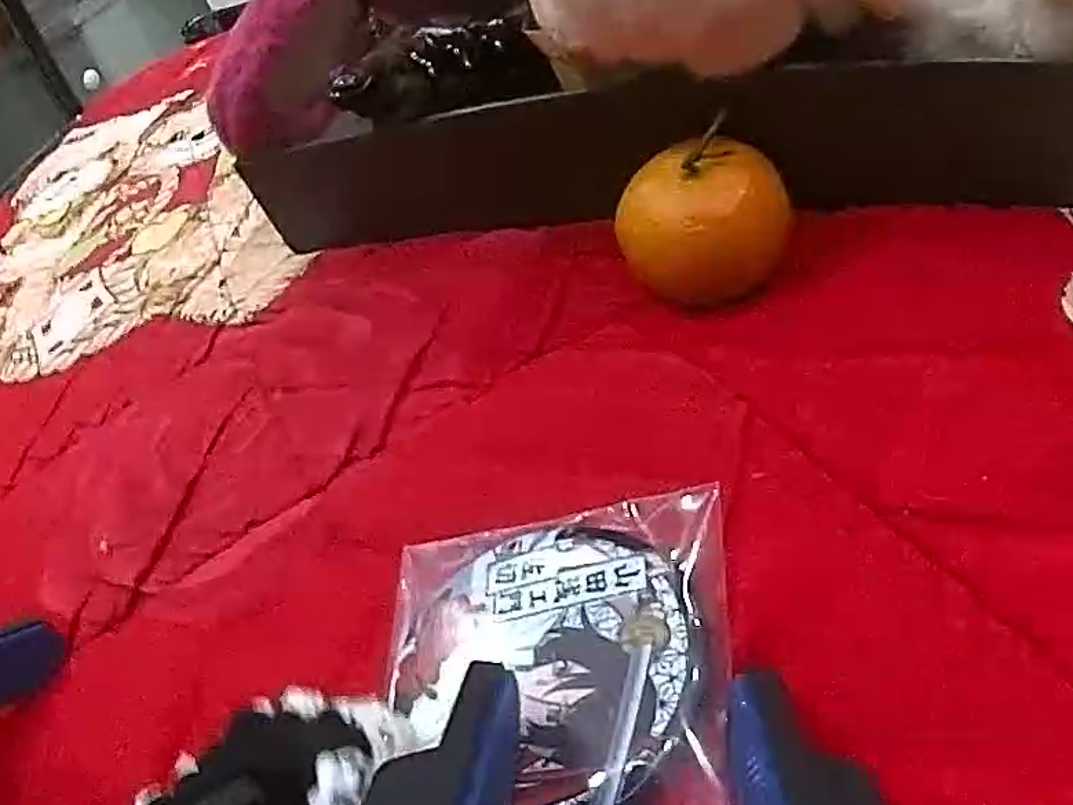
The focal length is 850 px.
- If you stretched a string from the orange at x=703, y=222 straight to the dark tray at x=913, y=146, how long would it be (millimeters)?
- Approximately 55 millimeters.
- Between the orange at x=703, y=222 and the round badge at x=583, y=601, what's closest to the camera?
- the round badge
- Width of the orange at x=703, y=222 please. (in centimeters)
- Just about 3.8 centimeters.
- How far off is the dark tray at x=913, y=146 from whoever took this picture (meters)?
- The camera is 0.177 meters from the dark tray at x=913, y=146.
